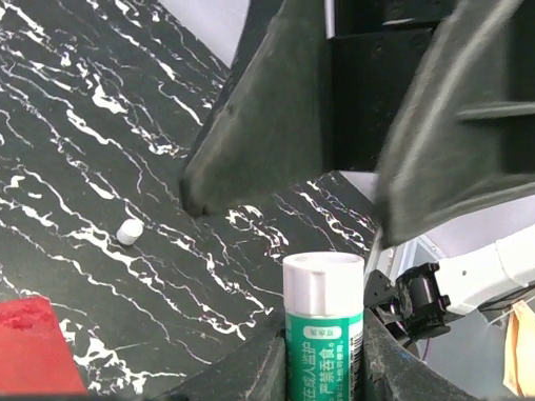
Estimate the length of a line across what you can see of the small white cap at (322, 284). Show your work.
Physical size: about 1.9 cm
Edge pixels: (283, 284), (363, 284)
Apparent size = 363 - 283 = 80 px
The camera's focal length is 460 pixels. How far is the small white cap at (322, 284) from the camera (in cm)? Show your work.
Depth = focal length * physical size / apparent size = 460 * 1.9 / 80 = 10.9 cm
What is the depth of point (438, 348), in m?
0.760
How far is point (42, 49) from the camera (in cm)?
51.5
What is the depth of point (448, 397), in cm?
7.6
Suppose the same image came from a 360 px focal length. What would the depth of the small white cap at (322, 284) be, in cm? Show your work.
Depth = focal length * physical size / apparent size = 360 * 1.9 / 80 = 8.6 cm
